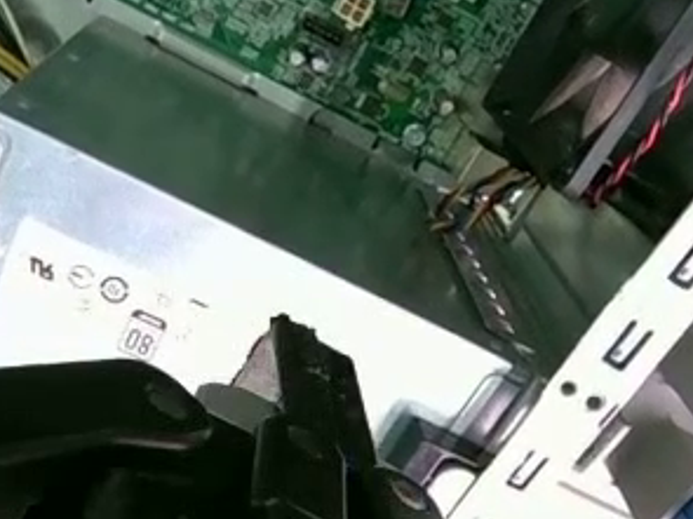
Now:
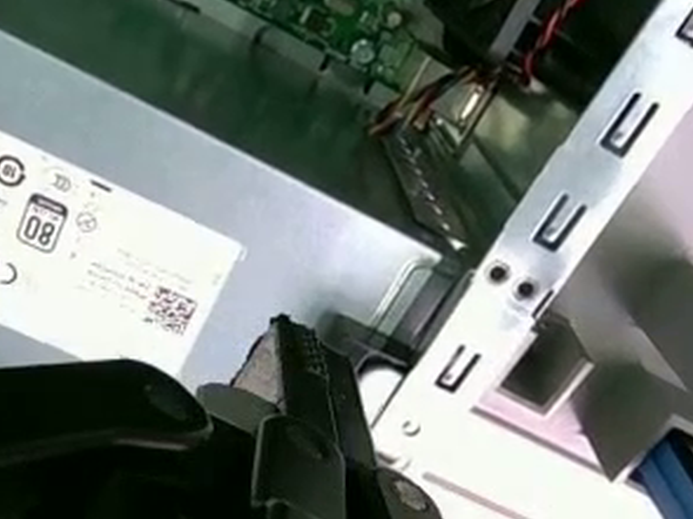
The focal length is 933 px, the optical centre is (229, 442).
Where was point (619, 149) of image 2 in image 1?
[684, 282]
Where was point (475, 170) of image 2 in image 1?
[526, 256]
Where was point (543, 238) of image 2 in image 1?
[612, 358]
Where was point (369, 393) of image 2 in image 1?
[443, 488]
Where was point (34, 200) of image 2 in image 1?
[135, 315]
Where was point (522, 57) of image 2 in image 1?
[594, 192]
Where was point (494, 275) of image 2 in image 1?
[564, 389]
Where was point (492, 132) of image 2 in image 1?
[542, 220]
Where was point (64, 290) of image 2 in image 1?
hidden
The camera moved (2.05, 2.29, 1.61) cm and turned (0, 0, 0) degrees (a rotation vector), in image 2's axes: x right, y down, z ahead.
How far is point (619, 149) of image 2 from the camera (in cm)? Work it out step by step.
In image 1: (684, 282)
Lens distortion: small
With the camera's turn undone = (684, 282) rotated by (0, 0, 0) degrees = (684, 282)
Shift in y = 282 − 149 = 133 px
Pixels from centre = 282 − 442 = -160 px
Depth = (focal length × move down − pixels from centre × move ahead) / shift = (933 × 2.29 − (-160) × 1.61) / 133 = (2136.57 − (-257.6)) / 133 = 2394.17 / 133 = 18.0 cm
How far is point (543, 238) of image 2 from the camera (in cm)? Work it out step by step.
In image 1: (612, 358)
Lens distortion: small
With the camera's turn undone = (612, 358) rotated by (0, 0, 0) degrees = (612, 358)
Shift in y = 358 − 238 = 120 px
Pixels from centre = 358 − 442 = -84 px
Depth = (focal length × move down − pixels from centre × move ahead) / shift = (933 × 2.29 − (-84) × 1.61) / 120 = (2136.57 − (-135.24)) / 120 = 2271.81 / 120 = 18.9 cm
